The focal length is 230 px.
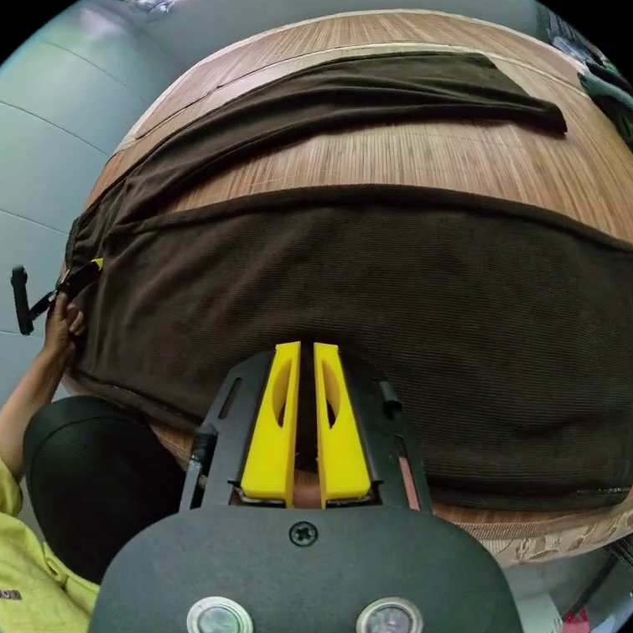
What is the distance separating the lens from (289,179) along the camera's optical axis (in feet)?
0.82

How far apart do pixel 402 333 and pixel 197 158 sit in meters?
0.42

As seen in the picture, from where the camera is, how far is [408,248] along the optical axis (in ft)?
0.62

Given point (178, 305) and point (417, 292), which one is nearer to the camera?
point (417, 292)

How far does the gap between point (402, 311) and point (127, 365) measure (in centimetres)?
35.4

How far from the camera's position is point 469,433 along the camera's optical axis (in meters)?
0.14

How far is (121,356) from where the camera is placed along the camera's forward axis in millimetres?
275

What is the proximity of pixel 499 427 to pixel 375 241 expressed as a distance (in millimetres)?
180

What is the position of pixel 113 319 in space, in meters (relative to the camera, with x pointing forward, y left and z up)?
(0.304, 0.336, 0.009)

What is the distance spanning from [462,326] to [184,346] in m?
0.27

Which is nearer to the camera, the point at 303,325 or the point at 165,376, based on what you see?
the point at 303,325

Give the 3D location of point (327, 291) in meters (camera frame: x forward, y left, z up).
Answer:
(0.200, -0.009, 0.022)

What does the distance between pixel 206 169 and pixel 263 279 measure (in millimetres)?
227

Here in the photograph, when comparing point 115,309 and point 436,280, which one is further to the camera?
point 115,309

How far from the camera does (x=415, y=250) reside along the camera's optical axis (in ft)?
0.61

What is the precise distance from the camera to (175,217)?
293 millimetres

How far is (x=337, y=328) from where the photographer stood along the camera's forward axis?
187 millimetres

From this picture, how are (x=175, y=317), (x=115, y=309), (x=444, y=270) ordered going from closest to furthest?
(x=444, y=270), (x=175, y=317), (x=115, y=309)

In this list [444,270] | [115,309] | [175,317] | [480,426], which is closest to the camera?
[480,426]

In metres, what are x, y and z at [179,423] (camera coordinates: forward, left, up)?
(0.205, 0.147, -0.110)

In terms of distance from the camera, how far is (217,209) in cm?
26.5

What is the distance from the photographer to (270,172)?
0.27 m

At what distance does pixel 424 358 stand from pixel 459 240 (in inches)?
4.20
